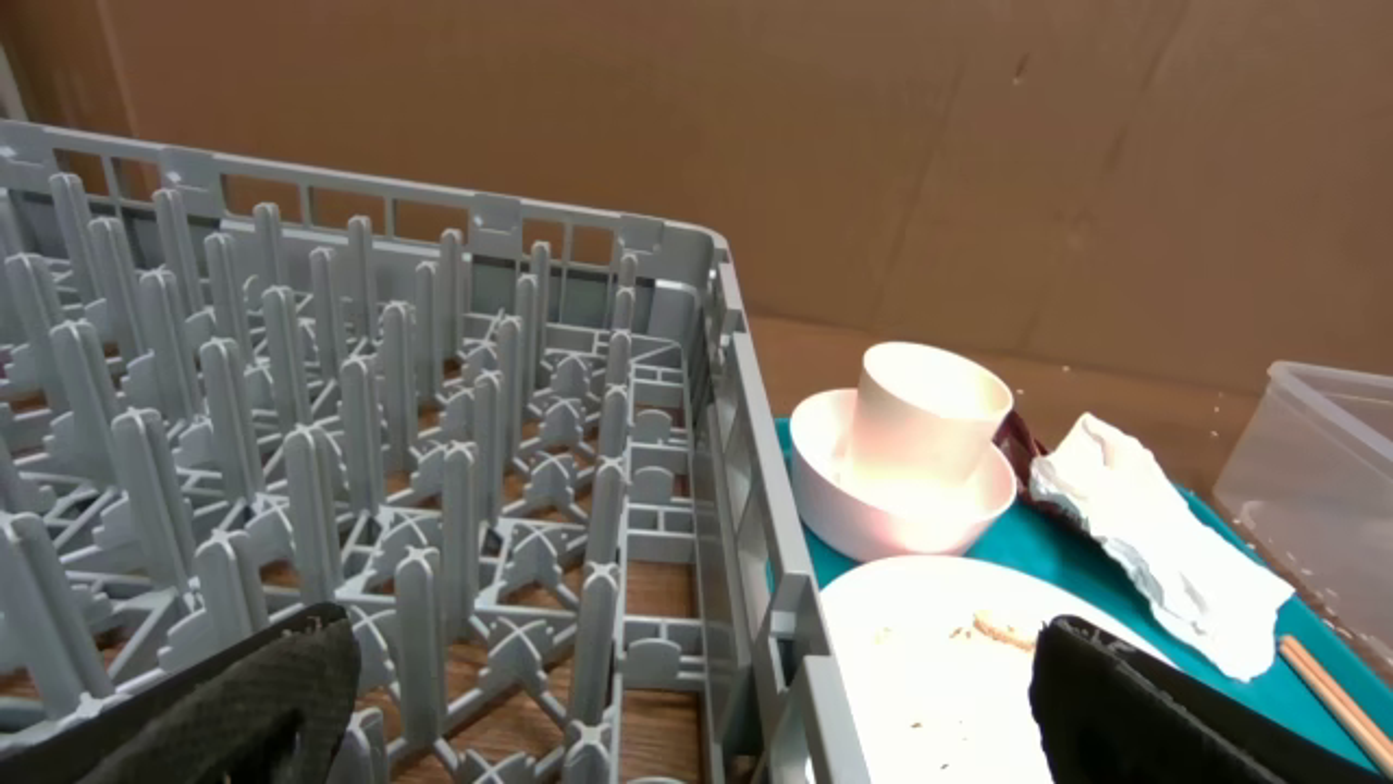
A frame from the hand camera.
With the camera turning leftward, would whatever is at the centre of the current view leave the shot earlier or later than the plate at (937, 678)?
later
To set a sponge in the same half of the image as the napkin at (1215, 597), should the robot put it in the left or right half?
right
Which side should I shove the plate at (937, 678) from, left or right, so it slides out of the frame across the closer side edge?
left
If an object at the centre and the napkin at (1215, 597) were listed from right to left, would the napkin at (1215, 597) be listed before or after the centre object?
before
